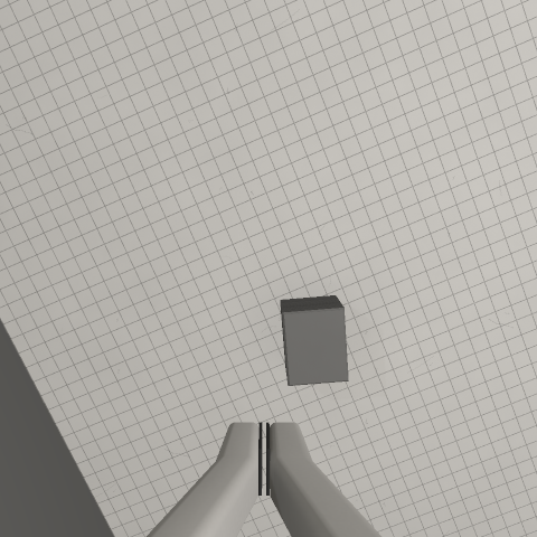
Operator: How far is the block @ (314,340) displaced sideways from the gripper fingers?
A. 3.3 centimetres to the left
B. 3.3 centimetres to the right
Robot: B.
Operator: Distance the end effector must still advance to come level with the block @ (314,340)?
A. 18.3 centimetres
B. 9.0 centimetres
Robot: A.
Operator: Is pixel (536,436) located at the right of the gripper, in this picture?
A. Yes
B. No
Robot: A.
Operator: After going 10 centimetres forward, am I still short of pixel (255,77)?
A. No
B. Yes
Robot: B.
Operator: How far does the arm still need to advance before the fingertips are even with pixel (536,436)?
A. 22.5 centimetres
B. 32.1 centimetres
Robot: A.
